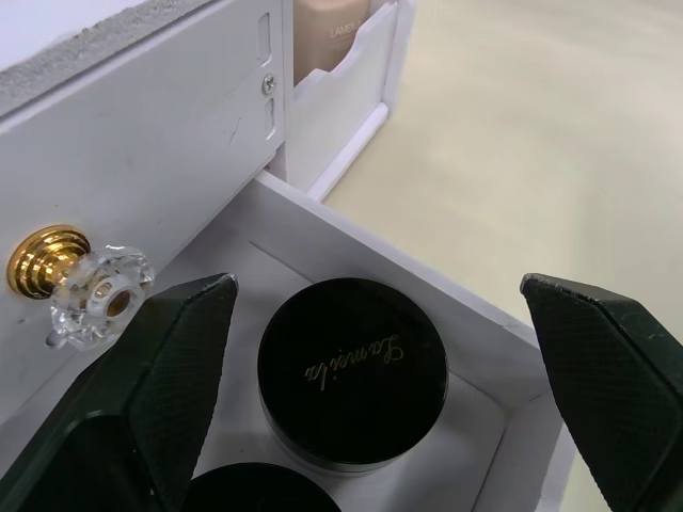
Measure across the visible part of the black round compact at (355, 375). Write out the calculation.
Physical span ≈ 4.9 cm
Endpoints: (258, 375), (447, 375)
Span in the image = 447 - 258 = 189 px
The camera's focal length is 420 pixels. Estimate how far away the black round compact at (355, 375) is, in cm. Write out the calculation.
Depth = focal length × physical span / span in the image = 420 × 4.9 / 189 = 10.9 cm
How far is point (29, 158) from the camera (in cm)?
6.4
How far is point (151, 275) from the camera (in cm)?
8.1
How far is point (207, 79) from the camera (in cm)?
9.2
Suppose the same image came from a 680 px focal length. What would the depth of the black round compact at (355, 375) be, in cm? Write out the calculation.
Depth = focal length × physical span / span in the image = 680 × 4.9 / 189 = 17.6 cm
